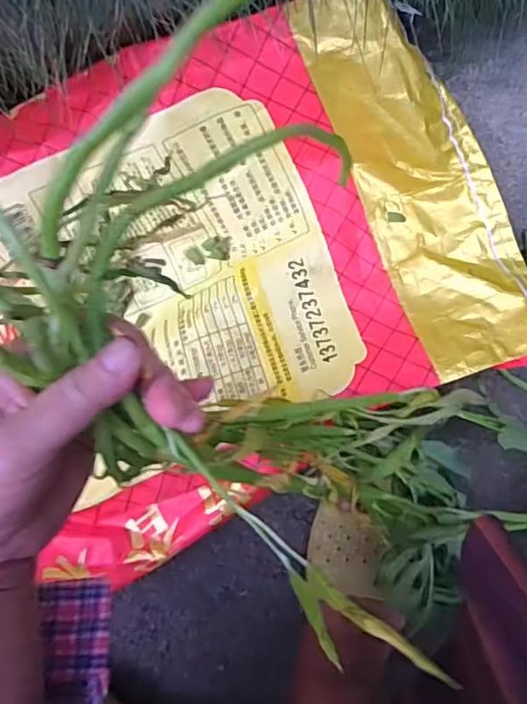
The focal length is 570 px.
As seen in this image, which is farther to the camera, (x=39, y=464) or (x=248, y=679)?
(x=248, y=679)

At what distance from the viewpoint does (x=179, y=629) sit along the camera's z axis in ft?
1.91

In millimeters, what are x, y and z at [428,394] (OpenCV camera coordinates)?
(122, 30, 409)

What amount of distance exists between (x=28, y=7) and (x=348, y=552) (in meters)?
0.49

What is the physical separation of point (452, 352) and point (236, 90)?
0.27 meters

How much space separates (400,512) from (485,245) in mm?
233

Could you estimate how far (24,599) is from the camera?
0.938 ft

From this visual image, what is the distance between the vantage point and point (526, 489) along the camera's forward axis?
1.858 ft

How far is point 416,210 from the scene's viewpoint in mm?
483

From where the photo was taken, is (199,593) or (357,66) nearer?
(357,66)

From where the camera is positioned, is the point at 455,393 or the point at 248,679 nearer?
the point at 455,393

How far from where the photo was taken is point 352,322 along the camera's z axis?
47.6cm

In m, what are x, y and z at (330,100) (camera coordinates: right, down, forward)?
(0.054, -0.200, 0.426)

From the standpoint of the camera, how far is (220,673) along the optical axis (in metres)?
0.59

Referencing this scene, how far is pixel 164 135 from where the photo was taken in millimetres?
451

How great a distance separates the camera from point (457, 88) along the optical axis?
0.49 m

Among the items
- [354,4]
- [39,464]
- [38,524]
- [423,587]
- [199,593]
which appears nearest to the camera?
[39,464]

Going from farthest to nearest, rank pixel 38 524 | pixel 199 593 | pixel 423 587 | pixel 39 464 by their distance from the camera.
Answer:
1. pixel 199 593
2. pixel 423 587
3. pixel 38 524
4. pixel 39 464

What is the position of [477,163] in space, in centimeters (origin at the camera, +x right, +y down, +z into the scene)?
(18.7, -16.4, 45.6)

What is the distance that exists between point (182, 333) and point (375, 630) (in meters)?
0.30

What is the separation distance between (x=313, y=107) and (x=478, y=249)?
0.19m

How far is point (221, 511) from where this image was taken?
50.8cm

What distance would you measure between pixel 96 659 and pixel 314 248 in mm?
318
